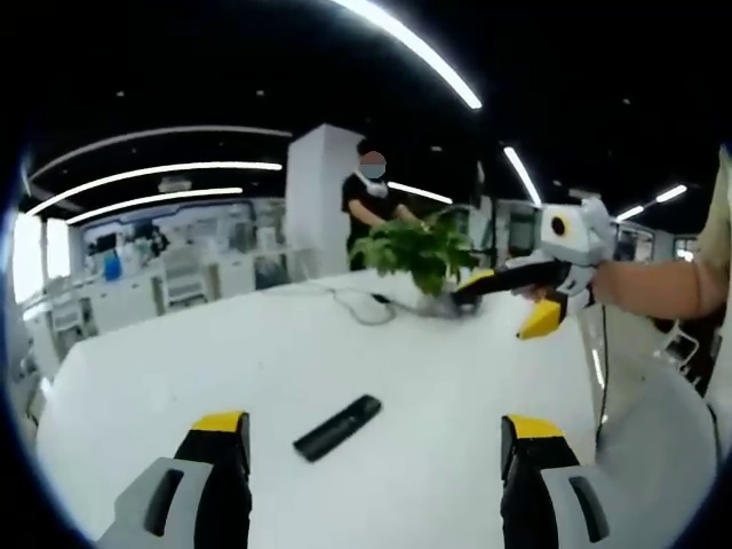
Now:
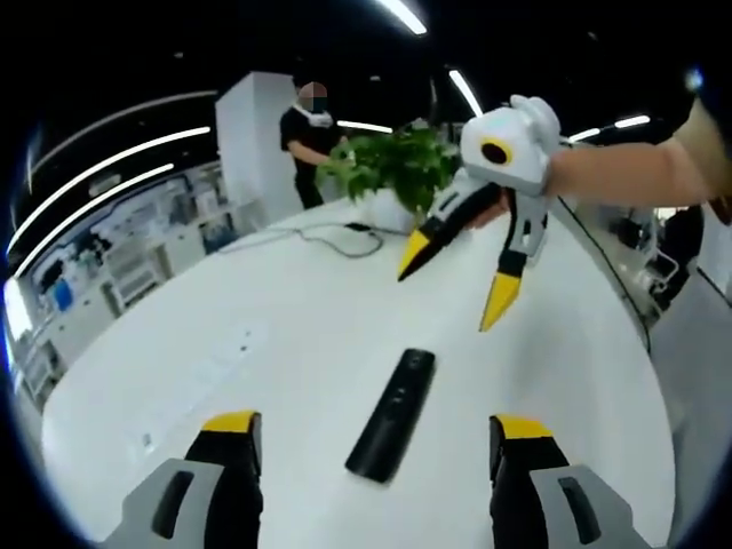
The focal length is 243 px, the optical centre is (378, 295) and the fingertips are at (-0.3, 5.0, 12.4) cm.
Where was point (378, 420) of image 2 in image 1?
[329, 427]
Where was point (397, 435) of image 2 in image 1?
[336, 440]
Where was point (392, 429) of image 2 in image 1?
[335, 435]
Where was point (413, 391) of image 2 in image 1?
[359, 421]
